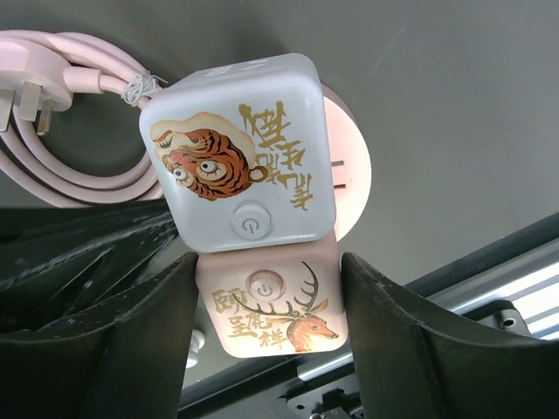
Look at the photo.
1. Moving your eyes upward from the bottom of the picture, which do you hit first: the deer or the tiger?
the deer
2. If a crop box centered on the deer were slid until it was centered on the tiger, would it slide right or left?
left
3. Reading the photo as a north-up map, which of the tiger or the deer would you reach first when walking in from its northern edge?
the tiger
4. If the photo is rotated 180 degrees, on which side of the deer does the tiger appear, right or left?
right
